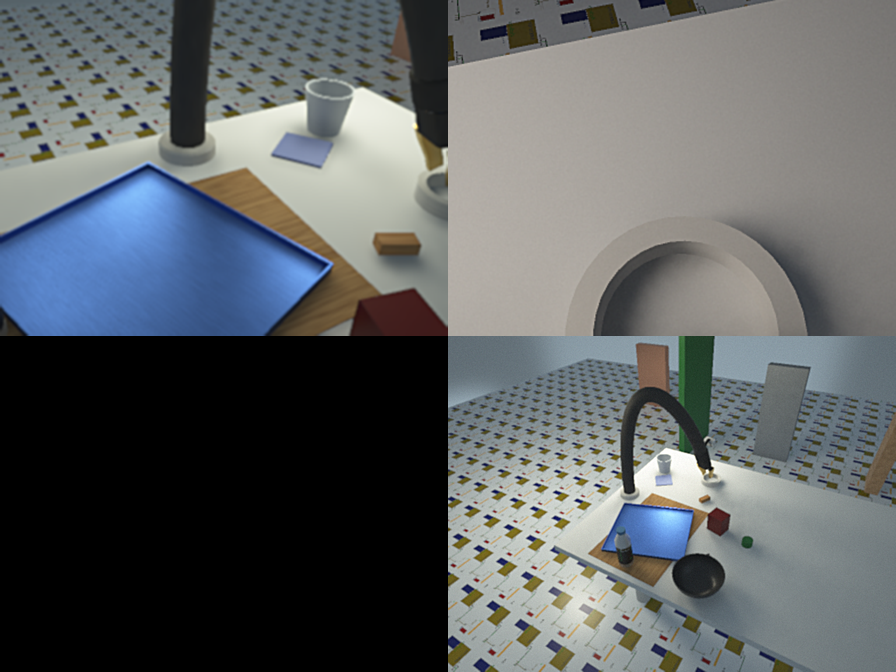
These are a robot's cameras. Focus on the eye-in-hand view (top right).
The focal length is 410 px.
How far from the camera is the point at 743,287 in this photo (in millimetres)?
199

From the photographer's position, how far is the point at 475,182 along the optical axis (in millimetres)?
220

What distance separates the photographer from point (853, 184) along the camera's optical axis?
0.735ft

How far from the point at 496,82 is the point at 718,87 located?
0.438ft

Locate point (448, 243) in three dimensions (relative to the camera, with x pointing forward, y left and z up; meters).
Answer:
(0.205, 0.113, -0.039)

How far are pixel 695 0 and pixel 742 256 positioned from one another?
134.5 centimetres

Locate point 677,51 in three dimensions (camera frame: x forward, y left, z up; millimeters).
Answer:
(261, -3, 73)

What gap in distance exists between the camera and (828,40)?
26.6 cm

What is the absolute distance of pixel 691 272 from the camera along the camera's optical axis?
0.662 ft

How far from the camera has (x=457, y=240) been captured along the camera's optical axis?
20.6 cm

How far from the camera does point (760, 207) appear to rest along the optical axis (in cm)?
21.7

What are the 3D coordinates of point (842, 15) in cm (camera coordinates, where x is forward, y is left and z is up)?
(27.6, -11.1, 9.9)

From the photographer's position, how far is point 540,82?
248 mm

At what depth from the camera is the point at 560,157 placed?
227 mm
